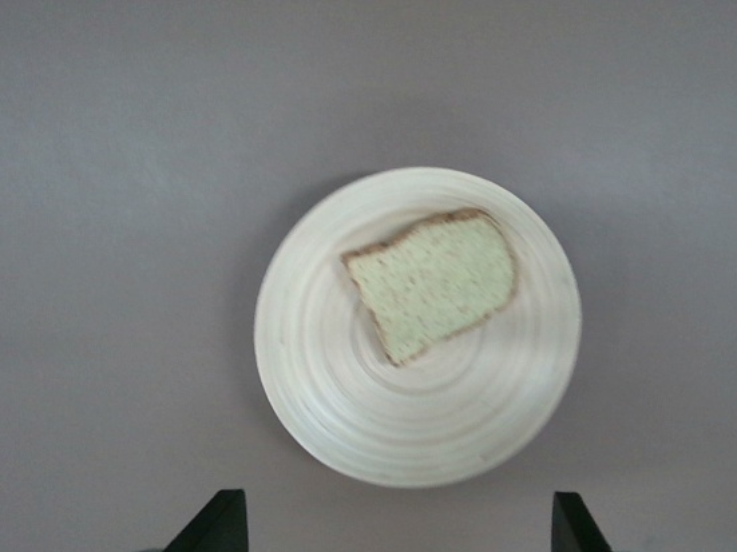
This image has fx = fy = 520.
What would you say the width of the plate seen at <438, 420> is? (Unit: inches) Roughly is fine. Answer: about 12 in
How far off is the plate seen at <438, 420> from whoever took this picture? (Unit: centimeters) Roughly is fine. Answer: about 52 cm
